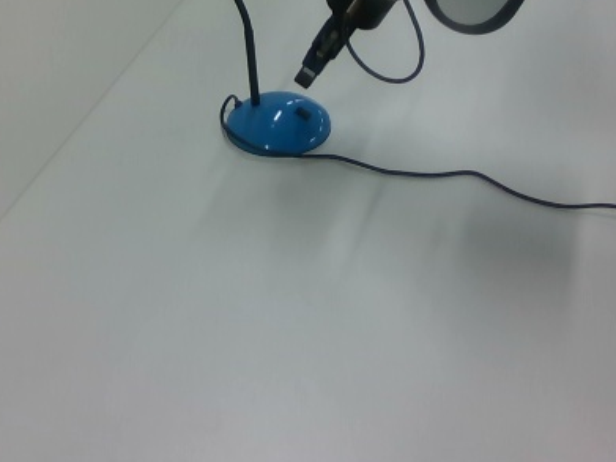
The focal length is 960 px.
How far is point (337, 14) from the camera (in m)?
1.11
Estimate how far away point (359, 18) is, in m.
1.11
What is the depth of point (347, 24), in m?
1.12
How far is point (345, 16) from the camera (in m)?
1.11
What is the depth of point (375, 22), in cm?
111.9
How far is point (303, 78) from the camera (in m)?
1.21
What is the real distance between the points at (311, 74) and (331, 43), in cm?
8.2
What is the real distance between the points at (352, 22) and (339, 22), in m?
0.01
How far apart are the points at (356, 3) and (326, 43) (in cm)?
6.0
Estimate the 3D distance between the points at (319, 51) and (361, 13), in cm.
6.6
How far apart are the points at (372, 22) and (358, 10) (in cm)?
2.7
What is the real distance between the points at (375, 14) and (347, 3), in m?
0.04
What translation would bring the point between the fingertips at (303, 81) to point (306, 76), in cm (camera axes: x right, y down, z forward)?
0.2, -0.4, -2.3
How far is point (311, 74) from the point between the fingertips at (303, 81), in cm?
2.8
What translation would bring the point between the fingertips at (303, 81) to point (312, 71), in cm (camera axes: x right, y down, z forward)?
0.9, -0.9, -3.1
